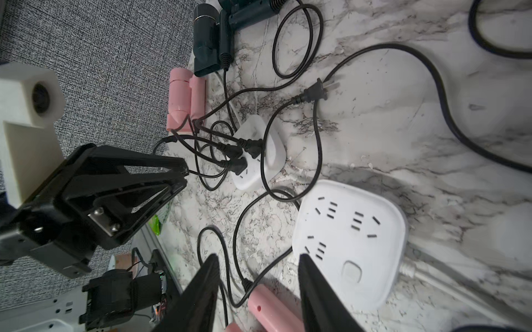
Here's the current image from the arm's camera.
To focus on the black plug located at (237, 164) instead of the white socket block located at (350, 232), should a photographer set the lens nearer or farther?

farther

If the white socket block located at (350, 232) should be pushed away from the black plug, do the fingers go on its left or right side in the camera image?

left

Would pulling the white socket block located at (350, 232) toward the black plug mean dragging it to the right in the image?

no

If a grayscale depth render shows close things white and distant things black, which would be blacker, the black plug or the white socket block located at (350, 232)?

the black plug

